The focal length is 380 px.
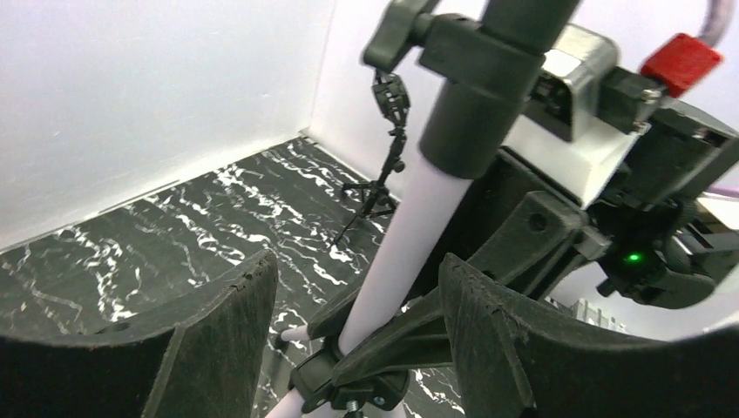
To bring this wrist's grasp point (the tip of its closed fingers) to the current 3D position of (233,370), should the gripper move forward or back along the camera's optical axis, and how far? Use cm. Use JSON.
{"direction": "back", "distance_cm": 5.0}

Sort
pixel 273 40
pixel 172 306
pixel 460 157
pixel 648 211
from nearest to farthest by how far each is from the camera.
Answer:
pixel 172 306 → pixel 460 157 → pixel 648 211 → pixel 273 40

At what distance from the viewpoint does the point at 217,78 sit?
626mm

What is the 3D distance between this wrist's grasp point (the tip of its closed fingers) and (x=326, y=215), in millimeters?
569

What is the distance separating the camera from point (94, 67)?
18.08 inches

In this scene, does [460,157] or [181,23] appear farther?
[181,23]

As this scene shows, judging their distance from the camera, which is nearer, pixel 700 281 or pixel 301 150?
pixel 700 281

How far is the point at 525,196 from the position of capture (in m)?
0.156

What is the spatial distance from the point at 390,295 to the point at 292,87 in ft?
2.422

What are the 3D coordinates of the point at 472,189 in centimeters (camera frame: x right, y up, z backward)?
(5.3, 1.1, -18.3)

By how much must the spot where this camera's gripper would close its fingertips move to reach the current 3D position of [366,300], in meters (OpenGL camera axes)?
(0.004, -0.020, -0.012)

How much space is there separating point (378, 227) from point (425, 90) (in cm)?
29.0

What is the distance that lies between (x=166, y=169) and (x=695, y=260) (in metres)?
0.681

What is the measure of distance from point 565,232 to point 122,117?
1.900 ft

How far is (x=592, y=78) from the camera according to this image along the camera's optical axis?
0.440 feet

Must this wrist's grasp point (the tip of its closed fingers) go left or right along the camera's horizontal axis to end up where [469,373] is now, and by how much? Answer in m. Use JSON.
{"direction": "right", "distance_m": 0.033}

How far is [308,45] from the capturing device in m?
0.780

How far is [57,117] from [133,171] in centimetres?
14.0

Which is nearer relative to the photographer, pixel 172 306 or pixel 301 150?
pixel 172 306

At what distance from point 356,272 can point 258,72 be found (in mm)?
411

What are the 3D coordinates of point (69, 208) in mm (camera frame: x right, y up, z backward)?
(-412, 6, -522)

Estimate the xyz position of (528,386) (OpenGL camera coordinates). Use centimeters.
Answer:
(3.1, -3.2, -6.9)

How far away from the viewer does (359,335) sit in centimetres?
17.1

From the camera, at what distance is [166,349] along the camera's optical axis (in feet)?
0.216

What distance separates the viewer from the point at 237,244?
0.592 metres

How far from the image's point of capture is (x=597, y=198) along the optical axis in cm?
21.7

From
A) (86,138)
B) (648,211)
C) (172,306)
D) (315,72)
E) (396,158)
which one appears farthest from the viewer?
(315,72)
